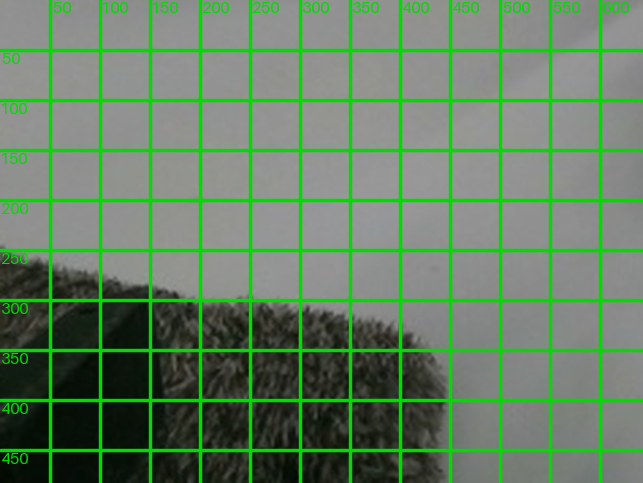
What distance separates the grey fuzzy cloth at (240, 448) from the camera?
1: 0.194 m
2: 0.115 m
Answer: 2
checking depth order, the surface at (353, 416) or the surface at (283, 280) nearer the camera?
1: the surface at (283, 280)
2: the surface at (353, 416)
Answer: 2
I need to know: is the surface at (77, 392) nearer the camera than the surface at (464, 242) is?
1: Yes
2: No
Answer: 1
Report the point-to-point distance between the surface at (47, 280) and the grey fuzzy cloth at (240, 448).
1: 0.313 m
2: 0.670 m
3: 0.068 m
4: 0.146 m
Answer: 3
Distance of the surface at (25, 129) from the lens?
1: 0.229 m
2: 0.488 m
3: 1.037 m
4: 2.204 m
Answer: 1
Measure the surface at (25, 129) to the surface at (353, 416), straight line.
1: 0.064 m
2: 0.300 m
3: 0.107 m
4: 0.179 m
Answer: 4
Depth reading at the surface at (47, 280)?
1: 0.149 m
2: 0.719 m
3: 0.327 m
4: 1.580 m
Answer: 1
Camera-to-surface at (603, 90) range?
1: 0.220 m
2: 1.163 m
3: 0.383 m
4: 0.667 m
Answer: 1
